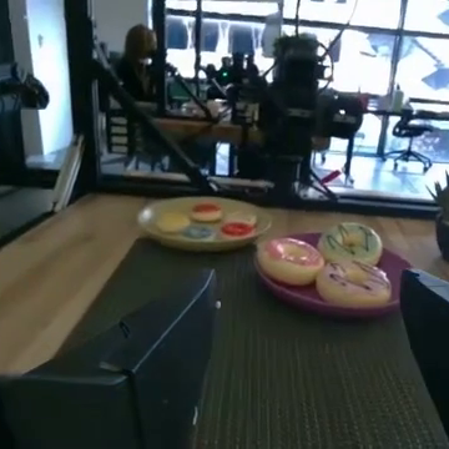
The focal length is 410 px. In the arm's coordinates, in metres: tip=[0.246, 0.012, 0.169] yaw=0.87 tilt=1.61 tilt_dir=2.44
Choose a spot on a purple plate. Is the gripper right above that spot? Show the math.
Purple plate: pixel (293, 293)
Spot straight below the gripper: below the picture
Offset right in the picture ≈ 0.012 m
Offset up in the picture ≈ 0.298 m
Picture right, in the arm's axes = (cos(yaw), sin(yaw)) = (cos(0.87), sin(0.87)) = (0.645, 0.764)
Picture up, in the arm's axes = (-sin(yaw), cos(yaw)) = (-0.764, 0.645)
Move = offset right · picture right + offset up · picture up = 0.012 · (0.645, 0.764) + 0.298 · (-0.764, 0.645) = (-0.220, 0.201) m
Goal = tip + move = (0.246, 0.012) + (-0.220, 0.201) = (0.026, 0.213) m
Length of the move = √((-0.220)² + 0.201²) = 0.298 m
Lined up (within 0.02 m)? 0.298 ≥ 0.02, so no
